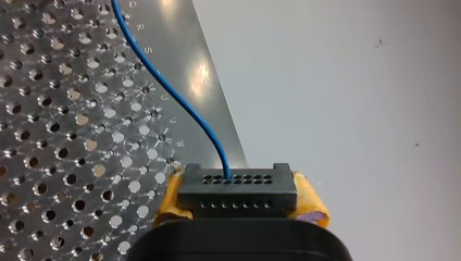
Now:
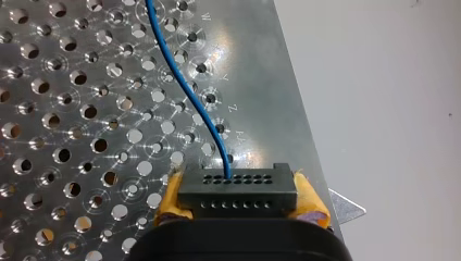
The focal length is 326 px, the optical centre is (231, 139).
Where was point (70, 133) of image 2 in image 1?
[72, 251]
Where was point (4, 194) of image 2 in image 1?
out of view
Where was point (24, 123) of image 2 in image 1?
[36, 247]
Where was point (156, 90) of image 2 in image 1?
[141, 208]
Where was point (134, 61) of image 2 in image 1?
[123, 186]
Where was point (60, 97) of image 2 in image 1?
[64, 223]
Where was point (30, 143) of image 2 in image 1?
out of view
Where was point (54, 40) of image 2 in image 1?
[59, 177]
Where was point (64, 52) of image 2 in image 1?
[67, 186]
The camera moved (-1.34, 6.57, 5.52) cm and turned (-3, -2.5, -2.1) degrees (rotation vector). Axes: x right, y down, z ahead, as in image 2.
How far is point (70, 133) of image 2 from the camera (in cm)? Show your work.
Match in image 1: (72, 251)
Lens distortion: small
With the camera's turn undone = (72, 251) rotated by (3, 2.5, 2.1) degrees = (88, 225)
Shift in y = 225 - 133 = 92 px
Pixels from centre = 225 - 139 = 86 px
Depth = (focal length × move down - pixels from centre × move ahead) / shift = (326 × 6.57 - 86 × 5.52) / 92 = (2141.82 - 474.72) / 92 = 1667.1 / 92 = 18.1 cm
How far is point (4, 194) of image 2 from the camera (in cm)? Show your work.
Match in image 1: out of view, so can't triangulate
Depth by eye ≈ 17.3 cm
